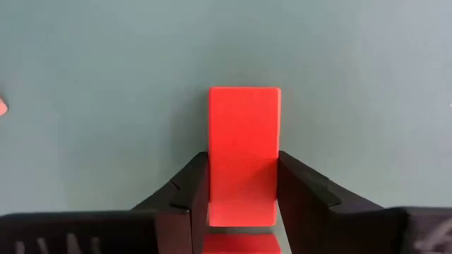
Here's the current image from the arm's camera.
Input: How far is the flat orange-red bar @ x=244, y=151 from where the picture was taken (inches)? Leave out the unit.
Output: 3.8
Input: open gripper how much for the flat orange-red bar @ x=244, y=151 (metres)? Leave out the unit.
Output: 0.029
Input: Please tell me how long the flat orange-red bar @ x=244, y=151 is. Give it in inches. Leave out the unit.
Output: 2.3
